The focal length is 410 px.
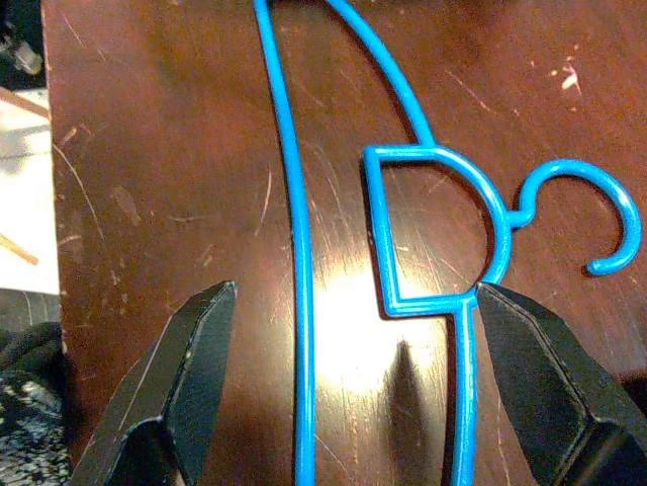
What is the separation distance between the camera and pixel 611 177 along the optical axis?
0.165m

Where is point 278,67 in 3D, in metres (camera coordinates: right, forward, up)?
(-0.019, 0.176, 0.073)

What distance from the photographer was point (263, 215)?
0.508 feet

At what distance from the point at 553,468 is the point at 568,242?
0.112 m

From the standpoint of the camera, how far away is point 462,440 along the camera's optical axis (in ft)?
0.408

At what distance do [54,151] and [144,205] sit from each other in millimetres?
44

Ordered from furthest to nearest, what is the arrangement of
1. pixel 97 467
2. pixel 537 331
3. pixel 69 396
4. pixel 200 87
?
pixel 200 87
pixel 69 396
pixel 537 331
pixel 97 467

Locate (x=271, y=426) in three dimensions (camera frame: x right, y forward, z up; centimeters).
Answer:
(-1.7, 13.0, -6.0)

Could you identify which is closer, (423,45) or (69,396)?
(69,396)

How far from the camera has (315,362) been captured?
0.137 metres

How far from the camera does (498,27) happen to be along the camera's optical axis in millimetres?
201

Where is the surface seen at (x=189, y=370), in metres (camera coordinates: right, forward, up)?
(-0.024, 0.073, -0.024)

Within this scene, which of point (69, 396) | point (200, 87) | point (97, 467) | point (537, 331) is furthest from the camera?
point (200, 87)

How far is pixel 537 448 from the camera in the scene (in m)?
0.075

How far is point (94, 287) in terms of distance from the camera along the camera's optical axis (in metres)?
0.141

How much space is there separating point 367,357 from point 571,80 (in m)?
0.162

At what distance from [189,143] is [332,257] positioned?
74 millimetres

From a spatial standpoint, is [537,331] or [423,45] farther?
[423,45]

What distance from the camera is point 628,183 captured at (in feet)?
0.559

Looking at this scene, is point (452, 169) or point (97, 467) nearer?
point (97, 467)

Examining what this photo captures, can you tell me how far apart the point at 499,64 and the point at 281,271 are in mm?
142

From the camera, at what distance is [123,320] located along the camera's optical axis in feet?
0.451

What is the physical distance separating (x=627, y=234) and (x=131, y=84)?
0.209 metres
